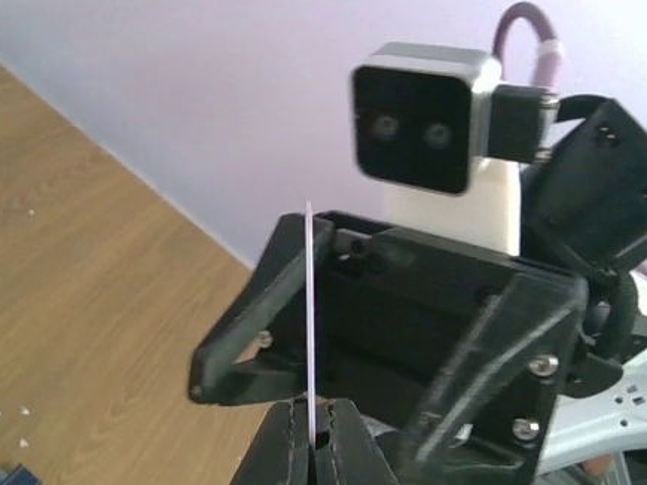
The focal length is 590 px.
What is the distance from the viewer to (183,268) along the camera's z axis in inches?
26.79

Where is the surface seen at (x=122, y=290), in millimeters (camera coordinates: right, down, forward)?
(-208, 50, 602)

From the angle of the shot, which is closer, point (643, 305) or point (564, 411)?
point (643, 305)

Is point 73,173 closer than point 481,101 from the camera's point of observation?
No

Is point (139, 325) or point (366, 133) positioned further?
point (139, 325)

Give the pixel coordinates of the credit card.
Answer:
[310, 296]

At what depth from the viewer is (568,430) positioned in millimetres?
468

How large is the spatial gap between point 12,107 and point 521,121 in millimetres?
664

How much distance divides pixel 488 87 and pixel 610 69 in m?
0.51

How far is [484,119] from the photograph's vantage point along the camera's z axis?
176mm

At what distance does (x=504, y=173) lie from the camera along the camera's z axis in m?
0.19

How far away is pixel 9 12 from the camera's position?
2.381ft

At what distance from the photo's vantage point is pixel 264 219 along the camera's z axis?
0.78 metres

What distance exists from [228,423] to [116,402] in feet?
0.38

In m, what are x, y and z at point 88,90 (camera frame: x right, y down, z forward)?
(-0.306, -0.199, 0.746)

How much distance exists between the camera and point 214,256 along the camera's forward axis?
73.0cm

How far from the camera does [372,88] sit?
18.5 cm

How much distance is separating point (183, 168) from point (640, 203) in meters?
0.62
